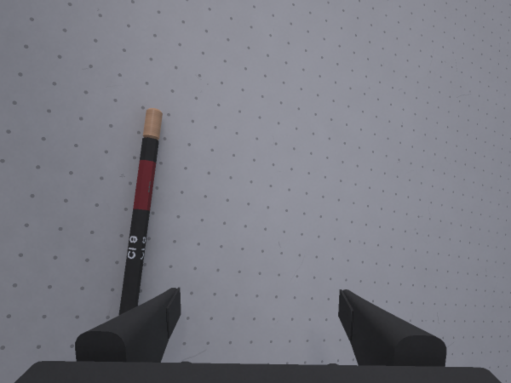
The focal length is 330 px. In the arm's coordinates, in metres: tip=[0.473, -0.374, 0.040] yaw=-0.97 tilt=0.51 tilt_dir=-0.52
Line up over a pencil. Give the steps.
Pencil: pixel (140, 210)
Spot straight below the gripper: (225, 284)
Error right in the picture: about -0.043 m
Error up in the picture: about 0.037 m
Picture right, in the arm's axes = (cos(yaw), sin(yaw)) = (cos(-0.97), sin(-0.97)) = (0.565, -0.825)
Picture up, in the arm's axes = (-sin(yaw), cos(yaw)) = (0.825, 0.565)
Move = error right * picture right + error up * picture up = -0.043 * (0.565, -0.825) + 0.037 * (0.825, 0.565) = (0.006, 0.056) m
Target = tip + move = (0.473, -0.374) + (0.006, 0.056) = (0.479, -0.318) m
Length of the move = sqrt(0.006^2 + 0.056^2) = 0.056 m
Lined up already (within 0.02 m)? 0.056 >= 0.02, so no
